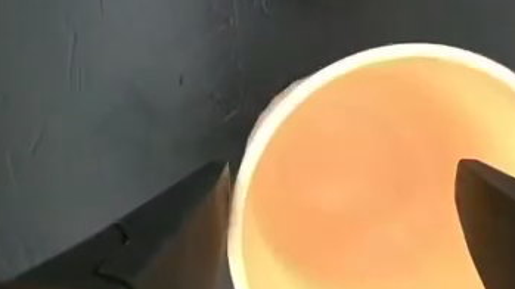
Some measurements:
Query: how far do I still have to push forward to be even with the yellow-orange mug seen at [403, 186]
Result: 5.7 cm
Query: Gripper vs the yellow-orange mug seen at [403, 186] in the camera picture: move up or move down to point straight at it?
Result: down
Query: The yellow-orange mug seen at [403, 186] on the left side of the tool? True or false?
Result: false
